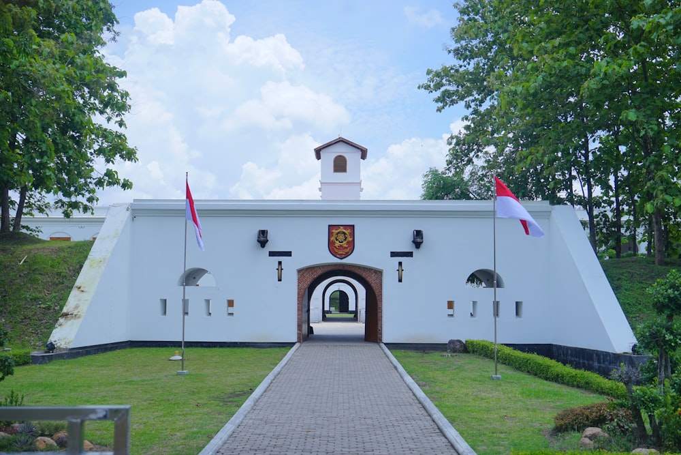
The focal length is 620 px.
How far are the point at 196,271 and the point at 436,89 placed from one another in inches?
525

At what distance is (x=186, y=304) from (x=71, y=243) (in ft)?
17.6

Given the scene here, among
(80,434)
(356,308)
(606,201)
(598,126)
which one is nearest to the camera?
(80,434)

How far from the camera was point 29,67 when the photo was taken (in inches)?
551

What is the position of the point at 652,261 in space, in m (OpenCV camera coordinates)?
(11.10, 1.21, 21.91)

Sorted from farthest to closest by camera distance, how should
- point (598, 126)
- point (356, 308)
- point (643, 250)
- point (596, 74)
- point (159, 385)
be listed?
1. point (356, 308)
2. point (643, 250)
3. point (598, 126)
4. point (596, 74)
5. point (159, 385)

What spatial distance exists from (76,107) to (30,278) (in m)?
6.13

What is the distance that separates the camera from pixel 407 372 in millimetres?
14984

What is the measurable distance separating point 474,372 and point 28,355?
11.6 meters

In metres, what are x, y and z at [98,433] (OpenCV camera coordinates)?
(-3.04, 2.58, 7.72)

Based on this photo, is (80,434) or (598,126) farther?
(598,126)

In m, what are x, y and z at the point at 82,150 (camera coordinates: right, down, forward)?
(-8.12, -2.42, 19.38)

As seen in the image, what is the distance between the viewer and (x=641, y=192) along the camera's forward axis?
71.8 feet

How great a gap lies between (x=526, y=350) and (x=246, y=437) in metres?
15.1

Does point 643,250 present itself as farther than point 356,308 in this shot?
No

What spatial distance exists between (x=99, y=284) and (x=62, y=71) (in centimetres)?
682

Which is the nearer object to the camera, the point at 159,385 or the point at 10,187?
the point at 159,385

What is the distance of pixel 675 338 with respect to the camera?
8.12 m

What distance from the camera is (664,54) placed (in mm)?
18859

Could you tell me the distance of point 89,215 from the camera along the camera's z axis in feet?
134

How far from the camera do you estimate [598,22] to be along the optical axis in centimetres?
1819

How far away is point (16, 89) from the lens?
1414 cm

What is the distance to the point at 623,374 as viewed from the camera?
845 centimetres
